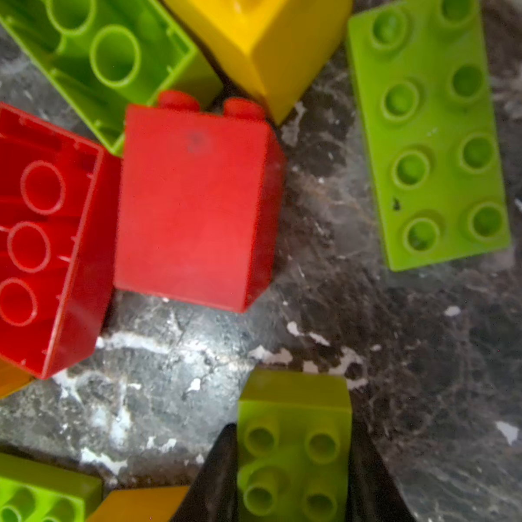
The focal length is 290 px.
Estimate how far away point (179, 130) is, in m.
0.062
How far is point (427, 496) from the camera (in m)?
0.099
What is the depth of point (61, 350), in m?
0.086
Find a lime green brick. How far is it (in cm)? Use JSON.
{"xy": [296, 412], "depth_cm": 7.9}
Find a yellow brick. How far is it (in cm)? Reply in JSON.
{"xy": [270, 40], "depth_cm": 5.5}
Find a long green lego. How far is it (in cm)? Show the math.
Pixel: (415, 42)
Edge pixels: (366, 140), (494, 120)
Size in pixels = sqrt((494 - 366)**2 + (140 - 120)**2) = 130 px
Real size ~ 3.2 cm
Depth = focal length * real size / size in pixels = 290 * 3.2 / 130 = 7.1 cm
